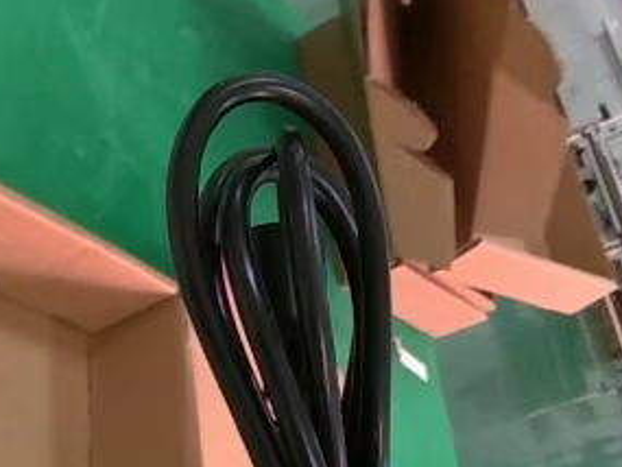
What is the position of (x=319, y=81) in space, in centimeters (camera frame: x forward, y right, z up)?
(73.5, 0.8, 12.8)

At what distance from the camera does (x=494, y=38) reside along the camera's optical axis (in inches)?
18.04

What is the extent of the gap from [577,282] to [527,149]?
0.712 ft

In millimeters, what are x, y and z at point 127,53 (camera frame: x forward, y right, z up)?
(510, -108, 106)

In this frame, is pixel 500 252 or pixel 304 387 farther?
pixel 500 252

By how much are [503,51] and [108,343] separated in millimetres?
249

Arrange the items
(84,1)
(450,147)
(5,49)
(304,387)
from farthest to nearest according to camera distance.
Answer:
(450,147)
(84,1)
(5,49)
(304,387)

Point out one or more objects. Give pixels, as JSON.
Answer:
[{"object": "cable", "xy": [280, 297]}]

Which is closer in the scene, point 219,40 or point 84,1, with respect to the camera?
point 84,1

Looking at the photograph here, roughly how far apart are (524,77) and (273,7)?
14.41 inches

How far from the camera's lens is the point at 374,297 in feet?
0.492

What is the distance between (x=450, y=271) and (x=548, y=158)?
159 millimetres

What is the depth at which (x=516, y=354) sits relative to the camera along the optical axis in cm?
363.3

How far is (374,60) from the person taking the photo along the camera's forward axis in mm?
466

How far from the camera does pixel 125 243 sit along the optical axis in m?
0.437

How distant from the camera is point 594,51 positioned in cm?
642.5

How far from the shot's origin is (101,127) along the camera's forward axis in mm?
458

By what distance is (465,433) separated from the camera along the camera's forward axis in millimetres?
2807
